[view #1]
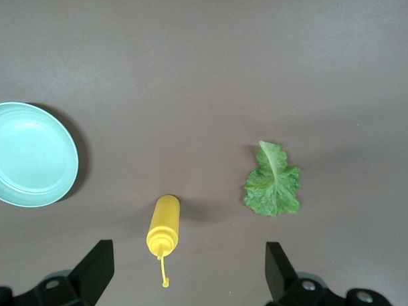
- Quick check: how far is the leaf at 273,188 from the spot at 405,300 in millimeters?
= 449
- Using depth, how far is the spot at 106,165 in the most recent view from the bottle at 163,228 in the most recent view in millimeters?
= 192
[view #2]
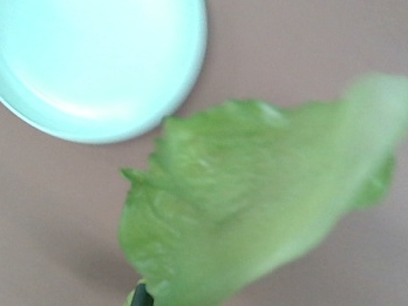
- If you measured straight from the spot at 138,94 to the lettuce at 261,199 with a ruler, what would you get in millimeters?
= 266
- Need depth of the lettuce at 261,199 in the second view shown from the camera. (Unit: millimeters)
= 148
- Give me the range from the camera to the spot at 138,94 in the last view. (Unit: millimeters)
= 394
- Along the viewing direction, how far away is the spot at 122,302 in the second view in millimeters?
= 481
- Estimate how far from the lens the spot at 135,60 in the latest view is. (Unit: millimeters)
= 388
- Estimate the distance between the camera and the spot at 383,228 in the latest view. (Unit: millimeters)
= 430
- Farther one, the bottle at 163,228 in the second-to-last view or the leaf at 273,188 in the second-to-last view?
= leaf
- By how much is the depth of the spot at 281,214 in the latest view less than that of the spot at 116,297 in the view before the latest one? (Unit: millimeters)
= 433
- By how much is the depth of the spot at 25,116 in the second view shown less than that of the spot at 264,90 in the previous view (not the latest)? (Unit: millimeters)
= 81
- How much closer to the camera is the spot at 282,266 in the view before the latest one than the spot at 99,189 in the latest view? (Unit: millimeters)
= 320
